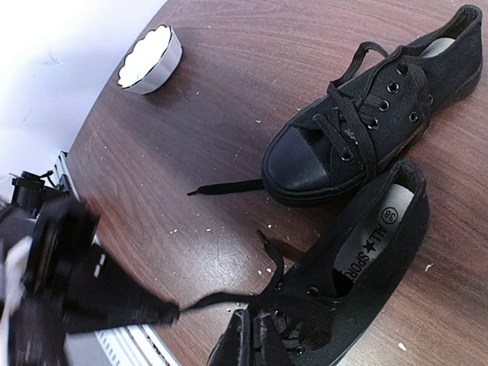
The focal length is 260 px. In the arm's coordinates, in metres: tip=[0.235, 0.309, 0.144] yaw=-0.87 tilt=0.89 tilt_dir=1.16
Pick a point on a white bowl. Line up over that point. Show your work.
White bowl: at (156, 64)
Where the gripper would land: (303, 302)
Error right in the picture: about -0.206 m
Error up in the picture: about 0.319 m
Picture right, in the arm's axes = (cos(yaw), sin(yaw)) = (cos(-0.87), sin(-0.87)) = (0.645, -0.764)
Picture up, in the arm's axes = (-sin(yaw), cos(yaw)) = (0.764, 0.645)
Move = error right * picture right + error up * picture up = -0.206 * (0.645, -0.764) + 0.319 * (0.764, 0.645) = (0.111, 0.363) m
Target = tip + move = (0.235, 0.309) + (0.111, 0.363) = (0.346, 0.672) m
Distance to move = sqrt(0.111^2 + 0.363^2) = 0.380 m
Lined up already (within 0.02 m)? 0.380 >= 0.02, so no
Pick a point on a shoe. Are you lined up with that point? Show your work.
Shoe: at (351, 271)
Where the gripper would land: (303, 302)
Error right in the picture: about 0.025 m
Error up in the picture: about 0.017 m
Picture right, in the arm's axes = (cos(yaw), sin(yaw)) = (cos(-0.87), sin(-0.87)) = (0.645, -0.764)
Picture up, in the arm's axes = (-sin(yaw), cos(yaw)) = (0.764, 0.645)
Move = error right * picture right + error up * picture up = 0.025 * (0.645, -0.764) + 0.017 * (0.764, 0.645) = (0.029, -0.008) m
Target = tip + move = (0.235, 0.309) + (0.029, -0.008) = (0.264, 0.301) m
Distance to move = sqrt(0.029^2 + (-0.008)^2) = 0.030 m
Lined up (within 0.02 m)? 0.030 >= 0.02, so no
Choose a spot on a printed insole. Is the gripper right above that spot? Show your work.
Printed insole: at (374, 232)
Where the gripper would land: (303, 302)
Error right in the picture: about 0.045 m
Error up in the picture: about 0.044 m
Picture right, in the arm's axes = (cos(yaw), sin(yaw)) = (cos(-0.87), sin(-0.87)) = (0.645, -0.764)
Picture up, in the arm's axes = (-sin(yaw), cos(yaw)) = (0.764, 0.645)
Move = error right * picture right + error up * picture up = 0.045 * (0.645, -0.764) + 0.044 * (0.764, 0.645) = (0.063, -0.006) m
Target = tip + move = (0.235, 0.309) + (0.063, -0.006) = (0.298, 0.303) m
Distance to move = sqrt(0.063^2 + (-0.006)^2) = 0.063 m
Lined up (within 0.02 m)? 0.063 >= 0.02, so no
